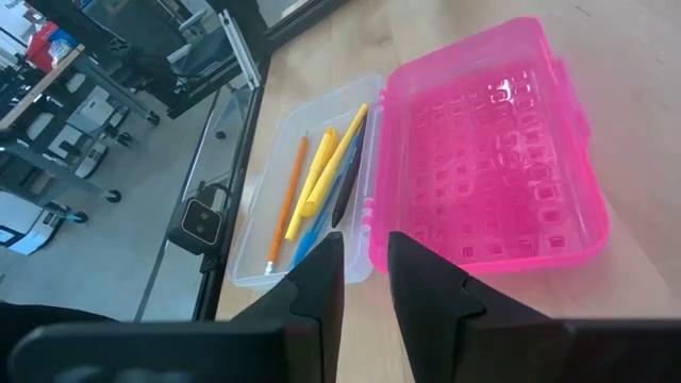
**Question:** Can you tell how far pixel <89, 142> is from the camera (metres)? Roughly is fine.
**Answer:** About 3.64 meters

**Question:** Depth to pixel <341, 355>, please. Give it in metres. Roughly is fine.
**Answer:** About 0.23 meters

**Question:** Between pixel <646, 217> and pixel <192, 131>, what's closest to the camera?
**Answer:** Pixel <646, 217>

